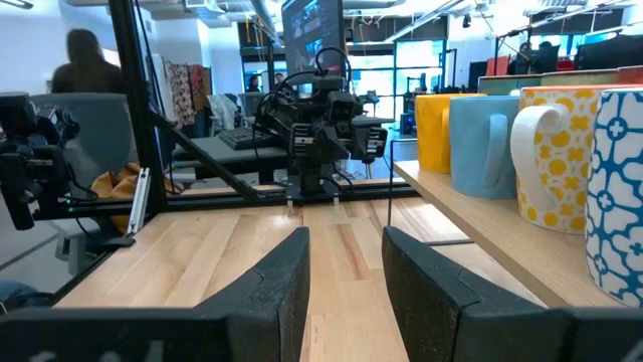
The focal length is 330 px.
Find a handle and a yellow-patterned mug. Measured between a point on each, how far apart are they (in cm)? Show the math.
Handle: at (498, 125), depth ~ 28.1 cm
Yellow-patterned mug: at (553, 129), depth ~ 21.9 cm
Gap across the image ~ 1.4 cm
Depth gap = 28.1 - 21.9 = 6.2 cm
Distance = sqrt(gap across the image**2 + depth gap**2) = sqrt(1.4**2 + 6.2**2) = 6.4 cm
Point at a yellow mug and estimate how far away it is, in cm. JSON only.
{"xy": [432, 104], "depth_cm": 41.5}
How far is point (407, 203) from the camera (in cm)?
74.7
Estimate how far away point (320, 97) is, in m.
0.635
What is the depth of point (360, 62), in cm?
526.5
